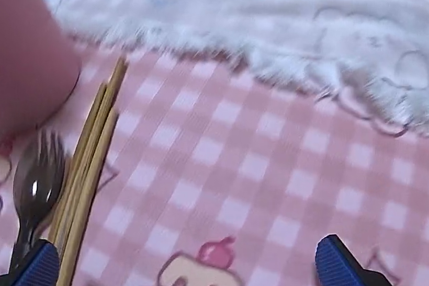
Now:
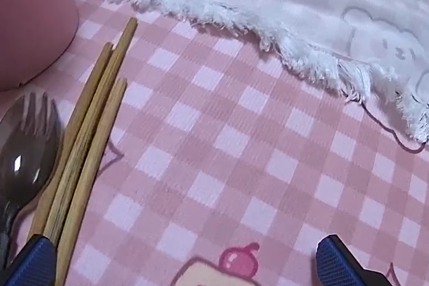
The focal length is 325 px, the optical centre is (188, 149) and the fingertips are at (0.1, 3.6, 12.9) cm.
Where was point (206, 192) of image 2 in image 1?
[186, 196]
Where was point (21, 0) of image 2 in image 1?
[22, 62]
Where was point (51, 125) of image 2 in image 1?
[59, 154]
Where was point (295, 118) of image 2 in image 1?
[266, 122]
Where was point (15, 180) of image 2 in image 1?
[33, 201]
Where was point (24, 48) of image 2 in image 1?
[34, 96]
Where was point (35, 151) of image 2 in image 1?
[48, 176]
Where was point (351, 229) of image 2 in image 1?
[328, 218]
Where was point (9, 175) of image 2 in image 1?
[28, 198]
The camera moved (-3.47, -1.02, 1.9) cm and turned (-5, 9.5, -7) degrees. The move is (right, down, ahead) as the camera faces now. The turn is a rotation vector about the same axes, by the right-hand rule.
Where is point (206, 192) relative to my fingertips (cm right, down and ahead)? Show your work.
In image 1: (186, 196)
Lens distortion: small
Without the rotation = (186, 196) rotated by (5, -9.5, 7) degrees = (128, 164)
Disparity in x = 128 - 206 = -78 px
Pixels from centre = 128 - 188 = -60 px
Depth = (focal length · move right - pixels from centre · move ahead) / disparity = (325 · (-3.47) - (-60) · 1.9) / (-78) = (-1127.75 - (-114)) / (-78) = -1013.75 / (-78) = 13.0 cm
Right of the camera = (x - centre x) · depth / focal length = (206 - 188) · 13.0 / 325 = 0.7 cm
Down from the camera = (y - centre y) · depth / focal length = (192 - 149) · 13.0 / 325 = 1.7 cm
From the fingertips = (right, down, depth) - fingertips = (0.7, 1.7, 13.0) - (0.1, 3.6, 12.9) = (0.6, -1.9, 0.1) cm
Would the fingertips close on that exact spot? maybe
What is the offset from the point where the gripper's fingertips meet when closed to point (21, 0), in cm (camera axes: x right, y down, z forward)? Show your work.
In image 1: (22, 62)
Lens distortion: large, but it mostly cancels out here
Without the rotation = (22, 62) rotated by (5, -9.5, 7) degrees = (-44, -7)
Disparity in x = -44 - 21 = -65 px
Pixels from centre = -44 - 188 = -232 px
Depth = (focal length · move right - pixels from centre · move ahead) / disparity = (325 · (-3.47) - (-232) · 1.9) / (-65) = (-1127.75 - (-440.8)) / (-65) = -686.95 / (-65) = 10.6 cm
Right of the camera ≈ -6.6 cm
Down from the camera ≈ -5.9 cm
From the fingertips = (right, down, depth) - fingertips = (-6.6, -5.9, 10.6) - (0.1, 3.6, 12.9) = (-6.7, -9.5, -2.3) cm
Would the fingertips close on that exact spot? no
